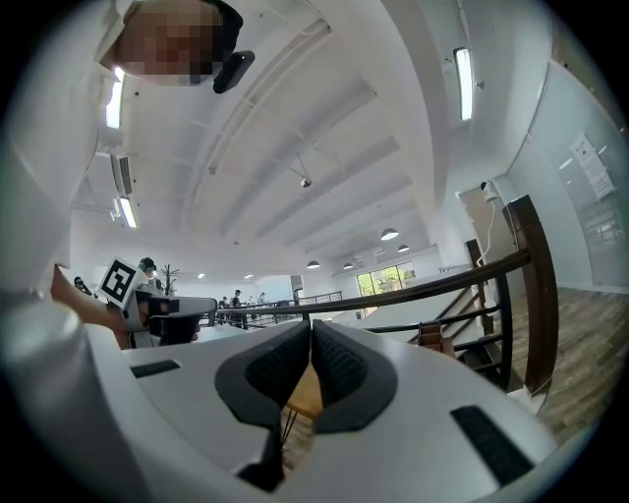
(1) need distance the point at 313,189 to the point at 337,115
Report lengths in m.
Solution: Approximately 2.141 m.
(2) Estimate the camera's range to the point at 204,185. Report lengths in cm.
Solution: Approximately 257.4 cm.
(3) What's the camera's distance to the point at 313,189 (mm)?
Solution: Approximately 4021 mm.
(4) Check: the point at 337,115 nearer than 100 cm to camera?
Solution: No.
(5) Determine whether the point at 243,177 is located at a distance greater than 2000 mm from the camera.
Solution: Yes.
